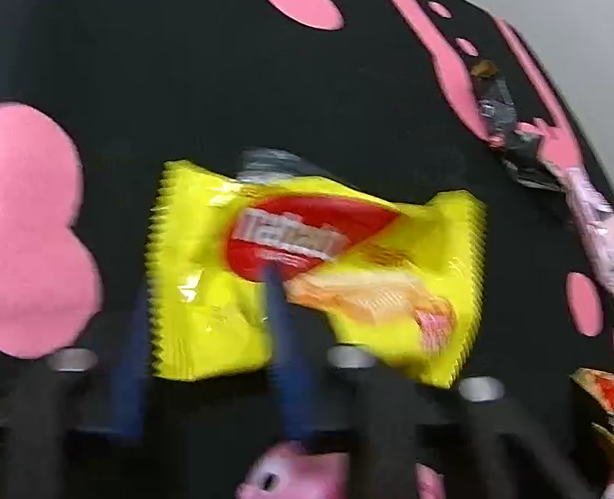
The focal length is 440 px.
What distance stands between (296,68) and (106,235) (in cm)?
12.7

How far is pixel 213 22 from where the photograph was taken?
18.5cm

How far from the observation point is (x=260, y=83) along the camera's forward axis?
7.19 inches

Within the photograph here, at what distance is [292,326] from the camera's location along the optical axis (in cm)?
10.3

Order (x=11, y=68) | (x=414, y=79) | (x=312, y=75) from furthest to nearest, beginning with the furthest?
(x=414, y=79) > (x=312, y=75) > (x=11, y=68)

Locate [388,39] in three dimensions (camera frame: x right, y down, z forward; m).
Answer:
(0.059, -0.131, 0.257)

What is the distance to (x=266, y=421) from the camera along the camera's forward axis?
12.6 centimetres

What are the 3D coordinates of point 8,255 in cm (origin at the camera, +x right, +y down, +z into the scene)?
(-8.4, 0.5, 10.3)

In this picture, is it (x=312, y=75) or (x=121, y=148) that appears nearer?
(x=121, y=148)

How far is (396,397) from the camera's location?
8.1cm

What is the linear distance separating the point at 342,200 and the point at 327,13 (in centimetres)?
16.3

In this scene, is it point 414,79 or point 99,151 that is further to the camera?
point 414,79

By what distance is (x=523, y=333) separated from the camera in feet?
0.665

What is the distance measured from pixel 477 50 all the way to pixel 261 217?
0.301m

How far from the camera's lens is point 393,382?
8.5 cm

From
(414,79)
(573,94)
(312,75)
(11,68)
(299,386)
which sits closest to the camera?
(299,386)

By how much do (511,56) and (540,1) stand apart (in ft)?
1.950

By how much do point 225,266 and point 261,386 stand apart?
3.9 cm

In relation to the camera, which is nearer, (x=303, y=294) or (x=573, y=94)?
(x=303, y=294)

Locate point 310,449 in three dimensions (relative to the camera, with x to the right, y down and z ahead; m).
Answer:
(0.003, 0.039, 0.079)

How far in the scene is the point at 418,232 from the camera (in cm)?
14.9

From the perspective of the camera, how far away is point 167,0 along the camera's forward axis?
17.8 centimetres

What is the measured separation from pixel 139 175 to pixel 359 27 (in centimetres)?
18.2
